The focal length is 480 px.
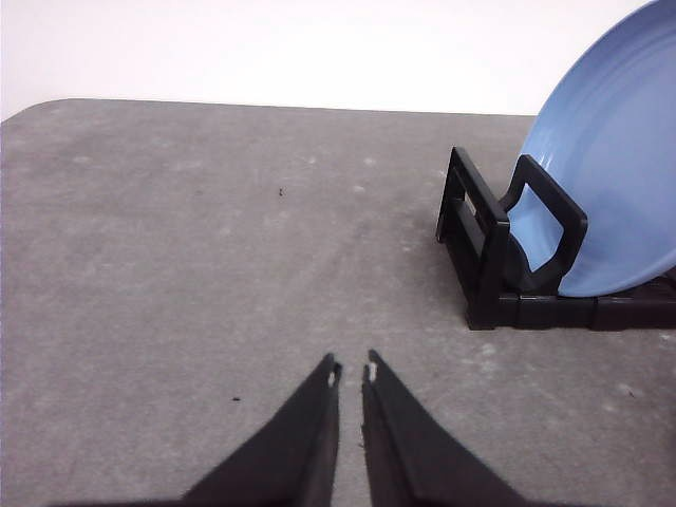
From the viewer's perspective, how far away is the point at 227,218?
419 millimetres

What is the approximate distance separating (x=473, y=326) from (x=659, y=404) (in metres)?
0.108

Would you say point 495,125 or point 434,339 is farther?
point 495,125

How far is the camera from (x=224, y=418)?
24.4 centimetres

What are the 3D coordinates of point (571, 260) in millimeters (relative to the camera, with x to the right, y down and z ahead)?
(135, 5, 295)

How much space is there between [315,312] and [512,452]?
144mm

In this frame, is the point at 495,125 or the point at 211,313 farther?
the point at 495,125

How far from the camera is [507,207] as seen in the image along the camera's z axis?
38.2 centimetres

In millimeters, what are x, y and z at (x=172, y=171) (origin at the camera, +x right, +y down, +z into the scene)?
(-184, -84, 496)

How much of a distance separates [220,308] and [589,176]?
0.919 feet

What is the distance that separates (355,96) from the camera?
0.715 meters

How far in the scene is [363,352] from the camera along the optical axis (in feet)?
0.950

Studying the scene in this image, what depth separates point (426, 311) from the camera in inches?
12.85

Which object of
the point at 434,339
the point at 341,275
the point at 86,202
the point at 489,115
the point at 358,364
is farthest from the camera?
the point at 489,115

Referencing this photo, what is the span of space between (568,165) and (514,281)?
12.2 cm

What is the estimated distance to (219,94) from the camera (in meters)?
0.706

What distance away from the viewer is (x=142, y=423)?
240 mm

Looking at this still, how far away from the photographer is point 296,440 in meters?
0.083

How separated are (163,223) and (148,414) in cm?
20.2

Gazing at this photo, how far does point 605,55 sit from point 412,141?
11.07 inches

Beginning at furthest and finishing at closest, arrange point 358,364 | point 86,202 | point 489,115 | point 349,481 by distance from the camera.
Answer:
1. point 489,115
2. point 86,202
3. point 358,364
4. point 349,481

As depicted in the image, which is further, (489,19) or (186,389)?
(489,19)

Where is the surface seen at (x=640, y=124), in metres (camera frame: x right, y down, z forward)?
(0.195, -0.087, 0.326)
